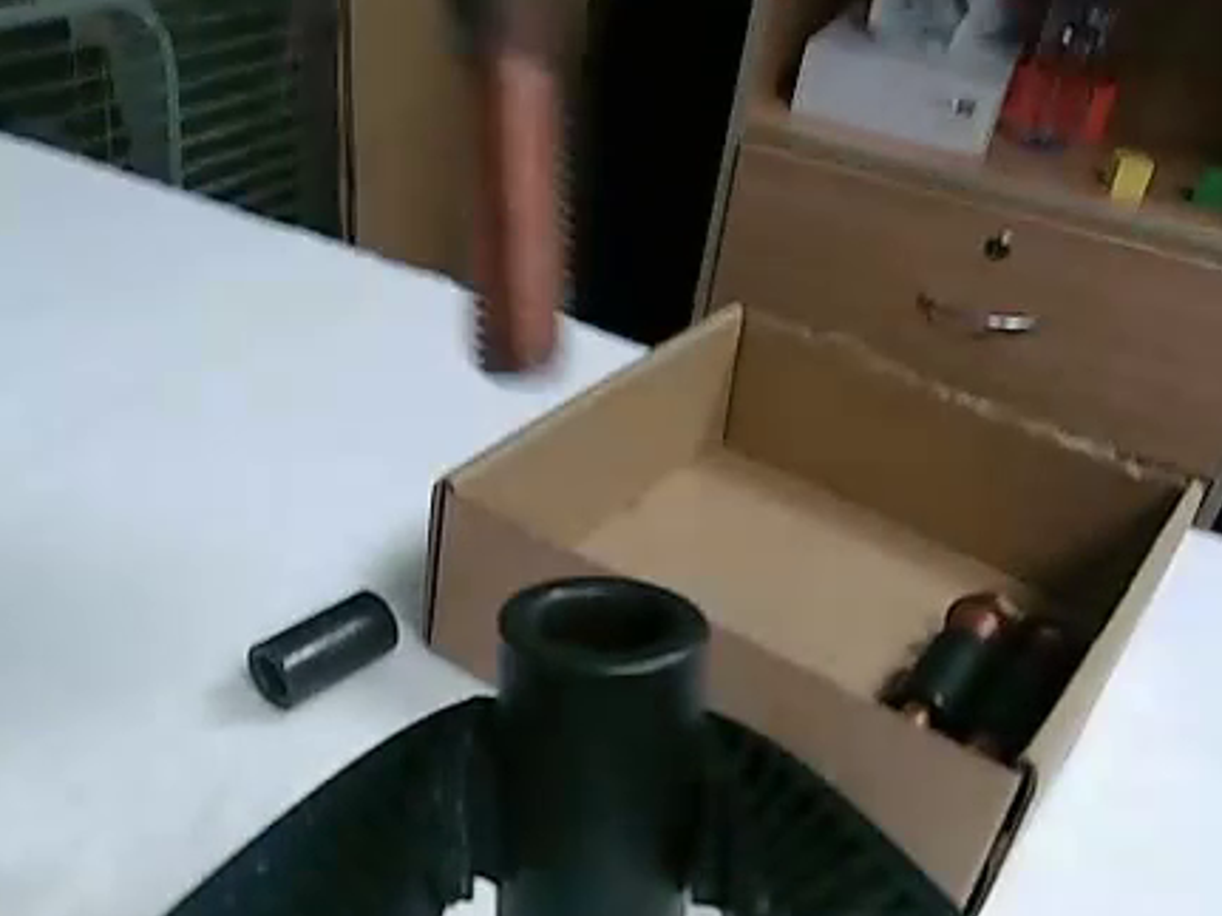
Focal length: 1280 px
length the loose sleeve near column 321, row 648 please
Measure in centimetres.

3.6 centimetres

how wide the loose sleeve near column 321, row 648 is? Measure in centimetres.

1.7 centimetres

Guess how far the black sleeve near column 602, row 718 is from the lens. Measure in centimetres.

12.0 centimetres

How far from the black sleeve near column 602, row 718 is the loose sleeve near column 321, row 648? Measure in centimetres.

19.7 centimetres

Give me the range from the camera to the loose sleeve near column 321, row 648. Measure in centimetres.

30.4 centimetres

